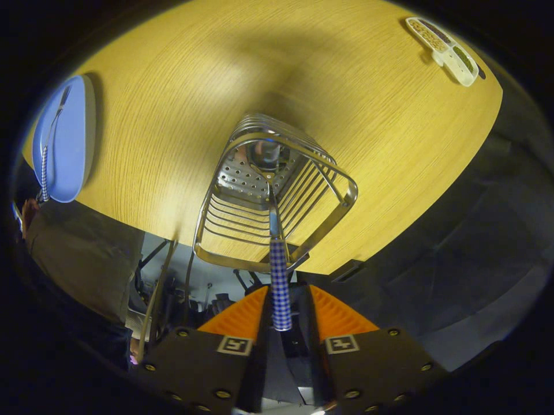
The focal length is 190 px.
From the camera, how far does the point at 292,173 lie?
0.204 m

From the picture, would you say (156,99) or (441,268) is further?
(441,268)

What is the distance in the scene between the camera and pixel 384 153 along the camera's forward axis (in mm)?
197

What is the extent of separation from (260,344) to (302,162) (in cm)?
18.6

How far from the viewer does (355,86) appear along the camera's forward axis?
0.137 metres

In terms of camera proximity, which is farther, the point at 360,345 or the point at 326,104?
the point at 326,104

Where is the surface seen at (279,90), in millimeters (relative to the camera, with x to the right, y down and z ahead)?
(-1, -121, 139)

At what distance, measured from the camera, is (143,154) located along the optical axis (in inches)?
6.22

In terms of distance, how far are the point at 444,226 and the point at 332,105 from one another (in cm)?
63.9

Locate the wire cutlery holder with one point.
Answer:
(275, 189)

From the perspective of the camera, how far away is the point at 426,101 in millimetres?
140

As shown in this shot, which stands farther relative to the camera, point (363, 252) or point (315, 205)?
point (363, 252)

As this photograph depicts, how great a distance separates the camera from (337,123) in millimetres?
167

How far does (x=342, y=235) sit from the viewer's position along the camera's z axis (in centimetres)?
30.3

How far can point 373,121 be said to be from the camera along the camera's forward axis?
0.166 metres

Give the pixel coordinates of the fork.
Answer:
(44, 162)

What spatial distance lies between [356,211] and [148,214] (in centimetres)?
29.6

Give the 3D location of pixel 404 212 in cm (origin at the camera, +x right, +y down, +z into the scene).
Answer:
(22.8, 0.9, 28.4)

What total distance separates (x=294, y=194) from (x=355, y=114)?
0.413 feet

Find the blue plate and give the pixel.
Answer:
[70, 138]

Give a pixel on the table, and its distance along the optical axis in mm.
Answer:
[390, 144], 188 mm

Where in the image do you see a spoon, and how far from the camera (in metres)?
(279, 276), 0.119 metres

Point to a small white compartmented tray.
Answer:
(442, 51)
